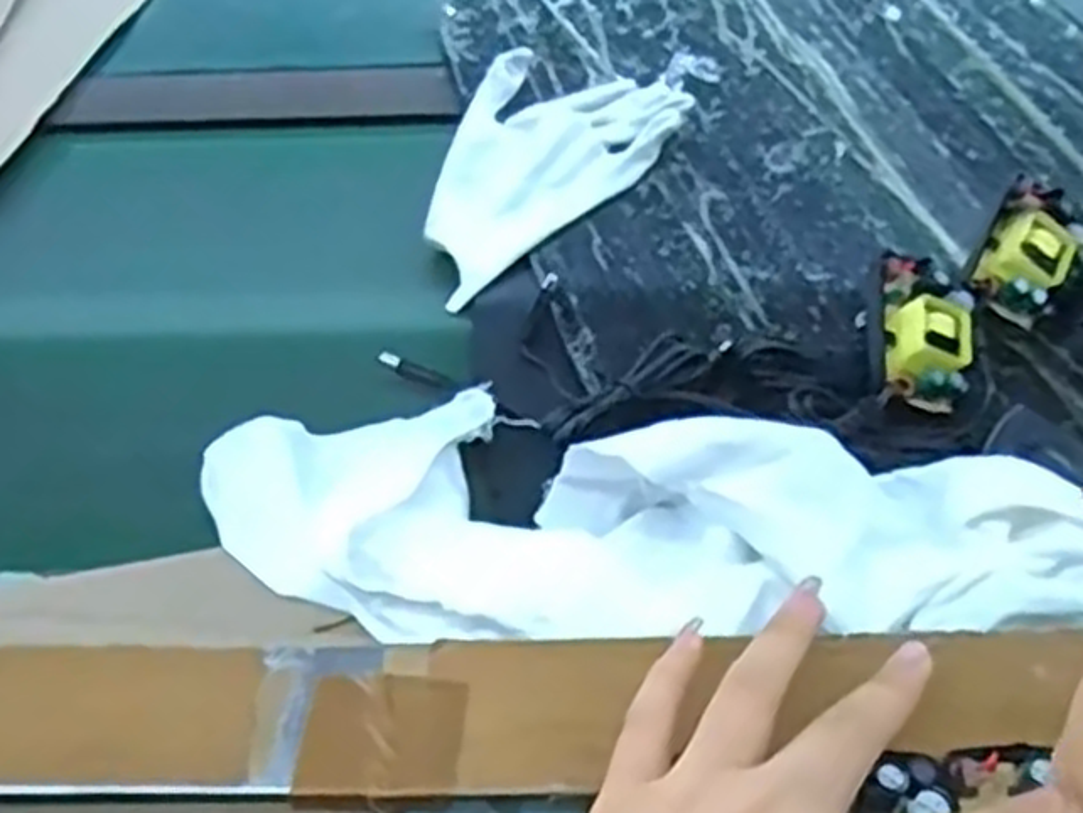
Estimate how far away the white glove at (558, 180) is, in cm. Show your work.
Endpoints: (435, 245), (664, 77)
Real size ~ 14.6 cm
Size in the image = sqrt((664 - 435)**2 + (245 - 77)**2) = 284 px
Focal length ~ 1110 px
Distance from the camera = focal length * real size / size in the image = 1110 * 14.6 / 284 = 57.1 cm
